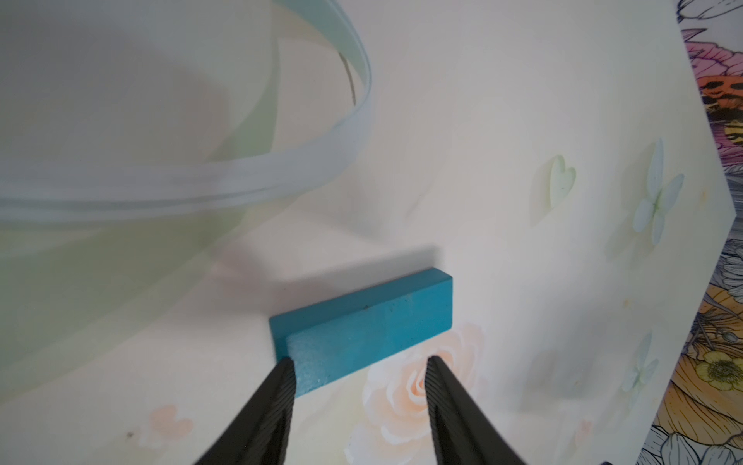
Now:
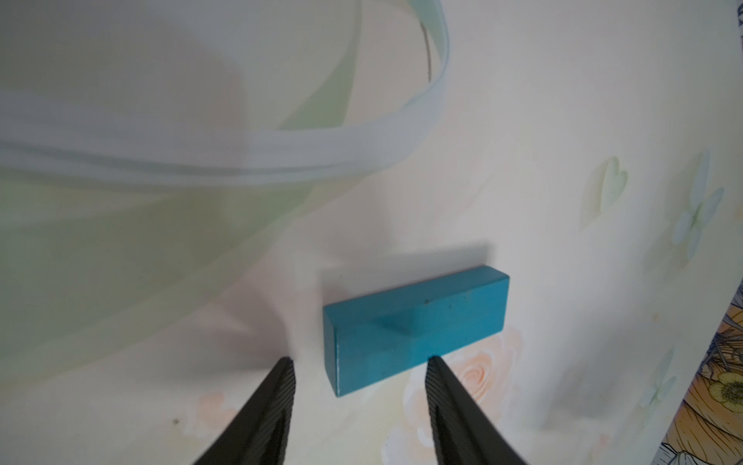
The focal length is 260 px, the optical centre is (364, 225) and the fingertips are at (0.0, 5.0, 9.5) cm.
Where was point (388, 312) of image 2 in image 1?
[331, 319]
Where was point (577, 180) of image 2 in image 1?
[521, 180]
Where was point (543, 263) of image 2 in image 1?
[496, 260]
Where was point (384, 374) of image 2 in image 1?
[332, 377]
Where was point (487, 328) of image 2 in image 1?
[435, 327]
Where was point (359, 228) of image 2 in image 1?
[298, 243]
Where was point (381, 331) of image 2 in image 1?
[325, 337]
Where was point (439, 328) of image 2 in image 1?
[385, 330]
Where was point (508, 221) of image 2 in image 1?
[452, 224]
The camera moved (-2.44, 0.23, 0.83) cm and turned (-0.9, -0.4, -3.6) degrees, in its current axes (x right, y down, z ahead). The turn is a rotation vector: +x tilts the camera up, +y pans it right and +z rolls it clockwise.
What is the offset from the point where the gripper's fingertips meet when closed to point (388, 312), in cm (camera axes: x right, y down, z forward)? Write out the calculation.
In image 1: (331, 319)
Lens distortion: small
Corrected for the turn = (331, 319) rotated by (0.9, 0.4, 3.6) degrees = (327, 312)
Parallax in x = 327 − 388 = -61 px
Pixels from centre = 327 − 364 = -37 px
Depth = (focal length × move right − pixels from centre × move ahead) / parallax = (260 × (-2.44) − (-37) × 0.83) / (-61) = (-634.4 − (-30.71)) / (-61) = -603.69 / (-61) = 9.9 cm
Right of the camera ≈ 0.9 cm
Down from the camera ≈ 3.1 cm
From the fingertips = (right, down, depth) − fingertips = (0.9, 3.1, 9.9) − (0.0, 5.0, 9.5) = (0.9, -1.9, 0.4) cm
Between the fingers? maybe
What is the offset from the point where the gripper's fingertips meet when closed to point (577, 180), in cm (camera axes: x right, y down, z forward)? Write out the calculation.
In image 1: (521, 180)
Lens distortion: small
Corrected for the turn = (521, 180) rotated by (0.9, 0.4, 3.6) degrees = (527, 186)
Parallax in x = 527 − 577 = -50 px
Pixels from centre = 527 − 364 = 163 px
Depth = (focal length × move right − pixels from centre × move ahead) / parallax = (260 × (-2.44) − 163 × 0.83) / (-50) = (-634.4 − 135.29) / (-50) = -769.69 / (-50) = 15.4 cm
Right of the camera ≈ 12.6 cm
Down from the camera ≈ -2.5 cm
From the fingertips = (right, down, depth) − fingertips = (12.6, -2.5, 15.4) − (0.0, 5.0, 9.5) = (12.6, -7.5, 5.9) cm
Between the fingers? no
